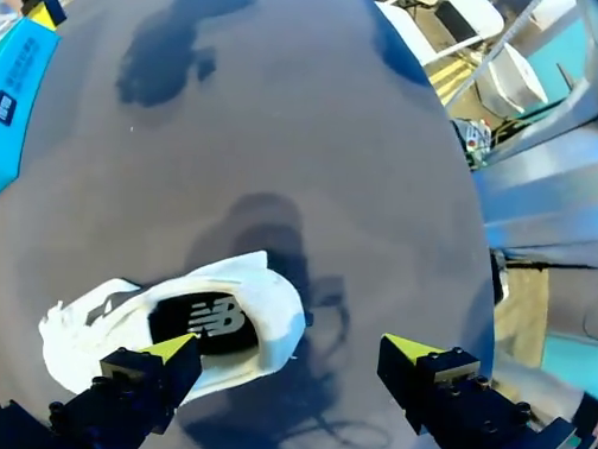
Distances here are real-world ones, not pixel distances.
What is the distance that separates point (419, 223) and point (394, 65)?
0.224 meters

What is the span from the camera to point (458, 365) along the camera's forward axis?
0.200 feet

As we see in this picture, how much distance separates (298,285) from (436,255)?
15.9 cm

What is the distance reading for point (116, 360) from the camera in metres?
0.056

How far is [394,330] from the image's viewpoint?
234mm

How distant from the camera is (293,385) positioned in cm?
21.3

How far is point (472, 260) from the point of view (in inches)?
10.18

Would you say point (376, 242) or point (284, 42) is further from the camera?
point (284, 42)

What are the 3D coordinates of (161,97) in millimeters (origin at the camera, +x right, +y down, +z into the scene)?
(-158, -152, 236)

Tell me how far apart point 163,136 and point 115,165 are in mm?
65

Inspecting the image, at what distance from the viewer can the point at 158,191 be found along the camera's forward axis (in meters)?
0.222

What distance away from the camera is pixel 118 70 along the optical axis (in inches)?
9.20

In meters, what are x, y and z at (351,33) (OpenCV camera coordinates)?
(0.079, -0.281, 0.284)

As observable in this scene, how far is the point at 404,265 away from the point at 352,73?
0.239m

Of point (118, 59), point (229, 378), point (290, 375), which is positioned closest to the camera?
point (229, 378)

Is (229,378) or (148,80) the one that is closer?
(229,378)

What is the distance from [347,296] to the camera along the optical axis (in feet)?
0.763

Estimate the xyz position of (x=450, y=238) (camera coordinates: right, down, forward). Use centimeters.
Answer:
(17.8, 1.3, 25.7)

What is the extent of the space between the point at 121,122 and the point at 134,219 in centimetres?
12.5

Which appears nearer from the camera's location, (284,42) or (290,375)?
(290,375)

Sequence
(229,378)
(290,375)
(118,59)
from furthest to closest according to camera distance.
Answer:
(118,59)
(290,375)
(229,378)

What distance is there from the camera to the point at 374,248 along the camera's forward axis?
9.55 inches

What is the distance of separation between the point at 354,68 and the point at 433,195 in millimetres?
186
